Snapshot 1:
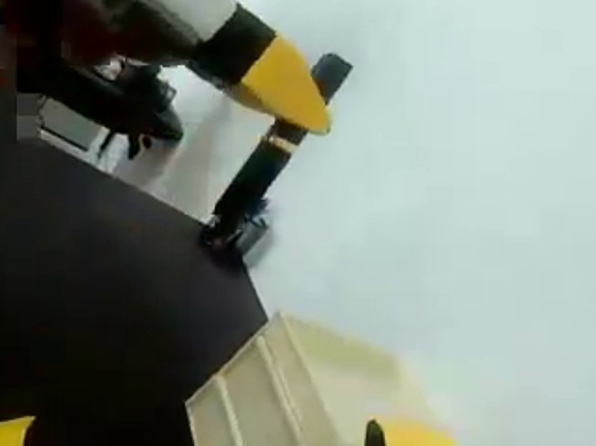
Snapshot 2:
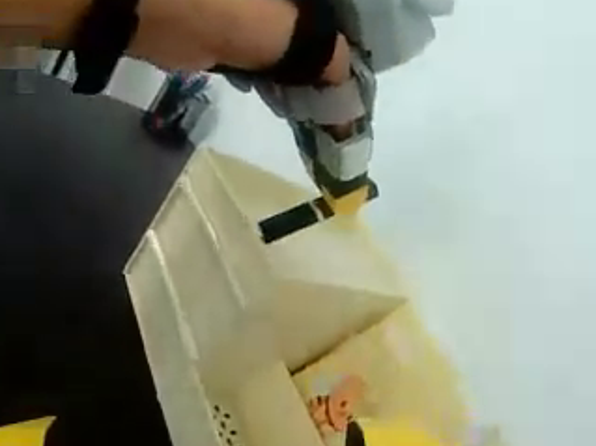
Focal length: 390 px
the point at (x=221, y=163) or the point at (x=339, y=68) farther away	the point at (x=221, y=163)
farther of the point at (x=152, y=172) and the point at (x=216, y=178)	the point at (x=152, y=172)
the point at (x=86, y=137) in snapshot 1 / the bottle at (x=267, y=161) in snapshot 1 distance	243.7 cm
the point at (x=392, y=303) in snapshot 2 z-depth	31.3 cm
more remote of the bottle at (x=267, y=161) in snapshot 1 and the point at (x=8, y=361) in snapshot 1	the point at (x=8, y=361) in snapshot 1
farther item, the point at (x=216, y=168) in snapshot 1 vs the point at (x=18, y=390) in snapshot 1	the point at (x=216, y=168) in snapshot 1
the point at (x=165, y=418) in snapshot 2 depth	25.3 cm
